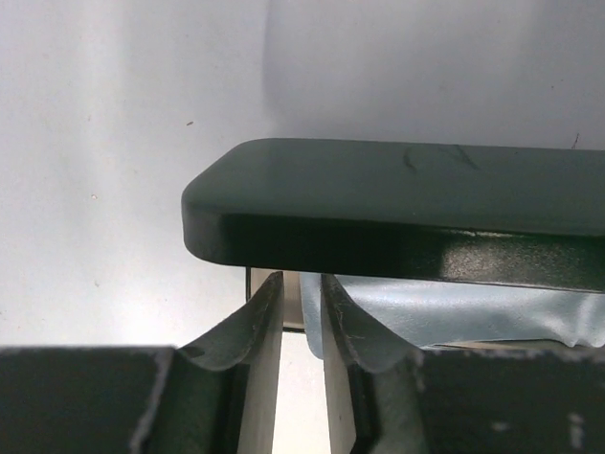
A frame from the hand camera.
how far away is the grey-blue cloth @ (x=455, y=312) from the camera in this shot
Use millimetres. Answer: 159
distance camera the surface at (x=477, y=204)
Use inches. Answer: 3.4
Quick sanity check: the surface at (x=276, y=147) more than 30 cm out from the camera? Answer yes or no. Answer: no
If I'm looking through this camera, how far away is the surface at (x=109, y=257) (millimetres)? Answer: 187
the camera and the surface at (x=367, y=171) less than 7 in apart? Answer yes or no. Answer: yes
